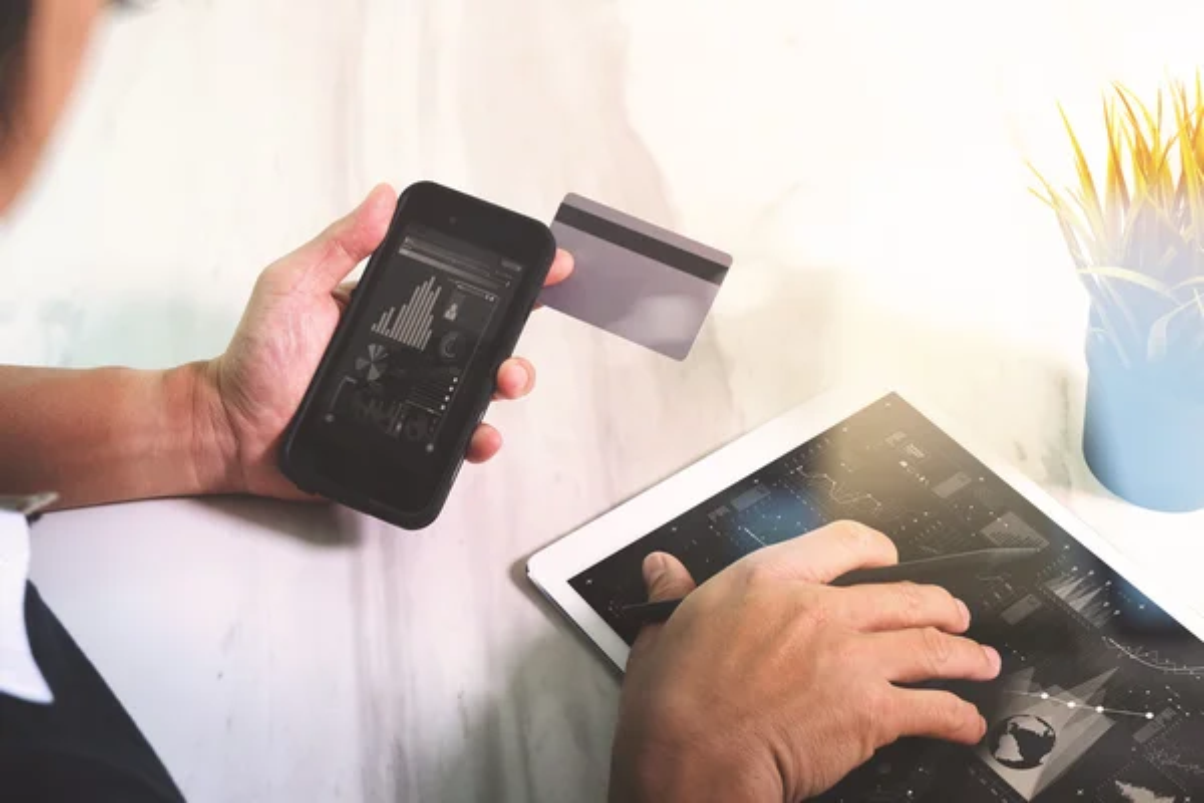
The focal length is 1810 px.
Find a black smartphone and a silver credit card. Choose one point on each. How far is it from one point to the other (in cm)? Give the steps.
Black smartphone: pixel (418, 356), depth ≈ 71.1 cm
Silver credit card: pixel (635, 278), depth ≈ 77.9 cm
Gap across the image ≈ 9.3 cm
Depth gap = 77.9 - 71.1 = 6.8 cm
Straight-line distance = √(gap across the image² + depth gap²) = √(9.3² + 6.8²) = 11.5 cm
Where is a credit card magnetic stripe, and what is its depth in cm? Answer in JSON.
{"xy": [645, 239], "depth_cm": 79.3}
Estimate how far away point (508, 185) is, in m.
0.81
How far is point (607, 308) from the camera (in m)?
0.77
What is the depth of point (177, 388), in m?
0.72
